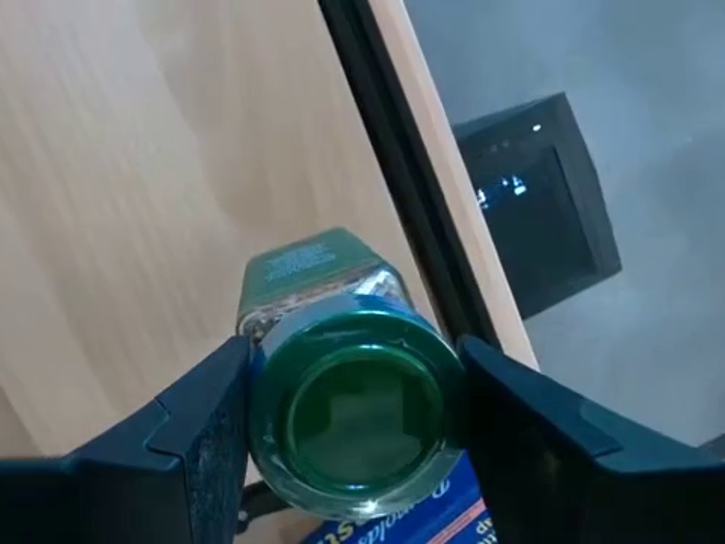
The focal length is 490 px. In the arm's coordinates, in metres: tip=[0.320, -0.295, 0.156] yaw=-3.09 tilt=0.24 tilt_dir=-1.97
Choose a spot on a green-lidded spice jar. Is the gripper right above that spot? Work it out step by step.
Green-lidded spice jar: pixel (357, 402)
Spot straight below the gripper: (355, 358)
Offset right in the image ≈ -0.004 m
Offset up in the image ≈ -0.002 m
Image right, in the arm's axes = (cos(yaw), sin(yaw)) = (cos(-3.09), sin(-3.09)) = (-0.999, -0.052)
Image up, in the arm's axes = (-sin(yaw), cos(yaw)) = (0.052, -0.999)
Move = offset right · image right + offset up · image up = -0.004 · (-0.999, -0.052) + (-0.002) · (0.052, -0.999) = (0.004, 0.002) m
New position = tip + move = (0.320, -0.295) + (0.004, 0.002) = (0.324, -0.293) m
Distance to move = √(0.004² + 0.002²) = 0.004 m
Lined up (within 0.02 m)? 0.004 < 0.02, so yes
